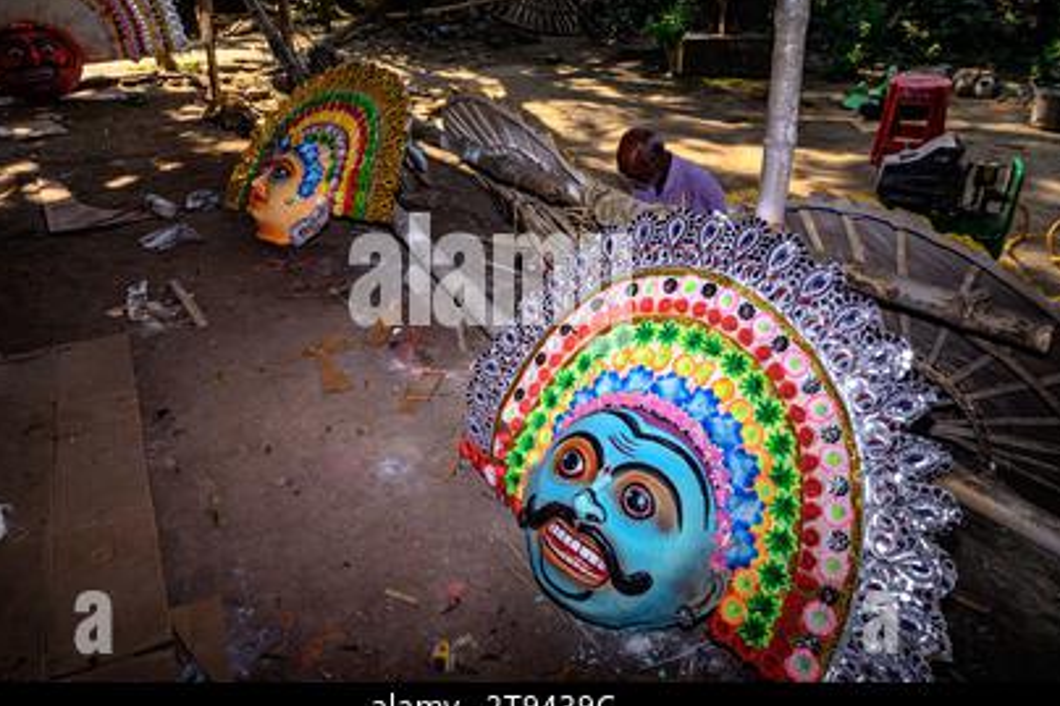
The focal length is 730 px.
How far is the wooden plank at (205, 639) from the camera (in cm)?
272.5
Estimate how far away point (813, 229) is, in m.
3.084
